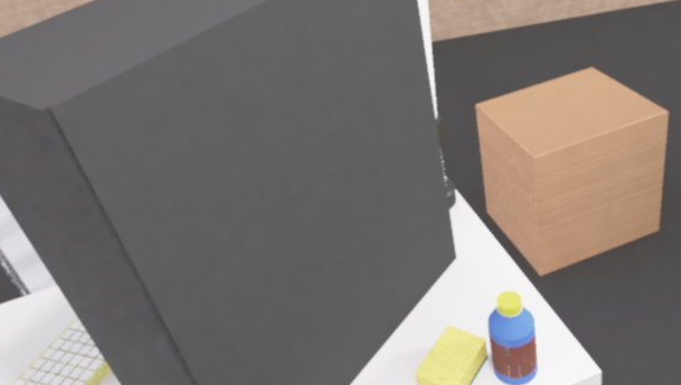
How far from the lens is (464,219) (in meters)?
1.052

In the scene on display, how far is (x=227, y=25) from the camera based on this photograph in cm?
54.4

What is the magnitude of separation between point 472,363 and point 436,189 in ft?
0.806

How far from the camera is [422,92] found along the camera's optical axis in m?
0.796

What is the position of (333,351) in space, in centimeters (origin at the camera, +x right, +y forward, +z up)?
(-0.6, 78.3, -19.8)

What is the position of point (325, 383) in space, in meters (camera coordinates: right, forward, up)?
(-0.017, 0.785, -0.237)

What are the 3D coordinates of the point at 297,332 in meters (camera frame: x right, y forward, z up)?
(-0.048, 0.719, -0.159)

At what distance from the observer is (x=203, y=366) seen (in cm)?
62.3

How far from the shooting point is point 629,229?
2107mm

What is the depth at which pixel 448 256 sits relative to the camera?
95.6 centimetres

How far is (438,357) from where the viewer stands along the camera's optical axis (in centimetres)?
78.5

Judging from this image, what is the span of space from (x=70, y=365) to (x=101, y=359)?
0.153 ft

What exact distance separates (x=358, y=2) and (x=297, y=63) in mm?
109

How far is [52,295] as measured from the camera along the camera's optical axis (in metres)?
1.135

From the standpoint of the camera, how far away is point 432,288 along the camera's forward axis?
36.85 inches
